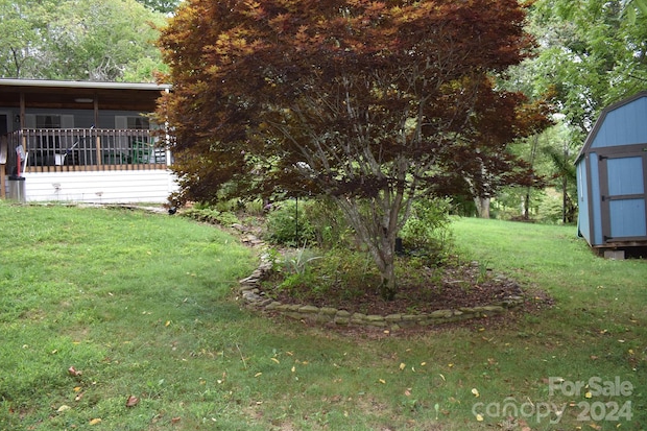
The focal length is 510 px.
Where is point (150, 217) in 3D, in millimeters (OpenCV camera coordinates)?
(-3401, 41, 9962)

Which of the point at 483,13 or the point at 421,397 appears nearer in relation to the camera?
the point at 421,397

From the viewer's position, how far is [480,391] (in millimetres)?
3704

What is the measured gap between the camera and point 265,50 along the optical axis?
437 centimetres

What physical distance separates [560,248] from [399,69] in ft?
21.4

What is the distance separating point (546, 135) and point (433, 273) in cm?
1641

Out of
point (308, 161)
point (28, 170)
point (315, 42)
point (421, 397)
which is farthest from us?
point (28, 170)

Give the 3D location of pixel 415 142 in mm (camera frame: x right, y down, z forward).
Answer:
(940, -744, 5158)

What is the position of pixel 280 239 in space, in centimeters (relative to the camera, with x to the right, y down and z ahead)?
(-75, 42, 876)

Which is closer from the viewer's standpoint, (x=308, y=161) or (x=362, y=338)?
(x=362, y=338)

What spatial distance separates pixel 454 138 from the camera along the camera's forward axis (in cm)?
528

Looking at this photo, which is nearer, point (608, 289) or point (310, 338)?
point (310, 338)

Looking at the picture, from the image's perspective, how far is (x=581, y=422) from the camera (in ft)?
11.0

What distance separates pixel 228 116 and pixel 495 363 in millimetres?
3269

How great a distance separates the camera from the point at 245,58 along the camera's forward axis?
14.3 ft

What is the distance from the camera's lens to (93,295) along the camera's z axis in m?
5.52

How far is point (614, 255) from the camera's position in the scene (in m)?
8.66

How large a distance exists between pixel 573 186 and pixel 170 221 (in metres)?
16.9

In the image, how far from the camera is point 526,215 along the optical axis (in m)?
22.0

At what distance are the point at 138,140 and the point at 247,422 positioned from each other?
11966 millimetres

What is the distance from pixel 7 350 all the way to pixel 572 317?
5324 mm

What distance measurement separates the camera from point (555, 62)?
35.2ft

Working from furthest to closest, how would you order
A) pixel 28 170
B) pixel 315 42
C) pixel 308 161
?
pixel 28 170, pixel 308 161, pixel 315 42
